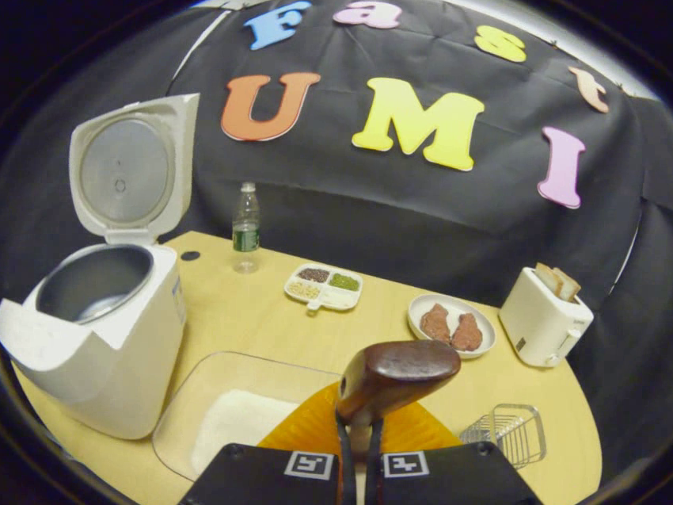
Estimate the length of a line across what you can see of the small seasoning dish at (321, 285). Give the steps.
Physical span ≈ 16.8 cm
Edge pixels: (288, 280), (358, 298)
Span in pixels = sqrt((358 - 288)^2 + (298 - 280)^2) = 72 px
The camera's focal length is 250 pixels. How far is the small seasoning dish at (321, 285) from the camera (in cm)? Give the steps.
Depth = focal length * physical span / span in pixels = 250 * 16.8 / 72 = 58.3 cm
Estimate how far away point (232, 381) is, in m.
0.29
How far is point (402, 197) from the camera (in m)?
0.69
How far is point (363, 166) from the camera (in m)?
0.67
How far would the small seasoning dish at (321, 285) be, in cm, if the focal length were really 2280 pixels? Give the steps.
Depth = focal length * physical span / span in pixels = 2280 * 16.8 / 72 = 532.0 cm
